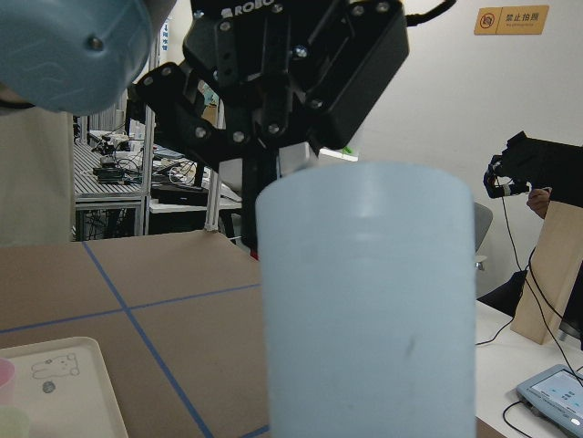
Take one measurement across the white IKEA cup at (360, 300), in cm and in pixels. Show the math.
Real span ≈ 6.5 cm
Endpoints: (263, 302), (473, 299)
Apparent span = √((473 - 263)² + (302 - 299)²) = 210 px
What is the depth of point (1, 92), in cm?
23.7
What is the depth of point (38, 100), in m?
0.23
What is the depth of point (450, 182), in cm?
12.8
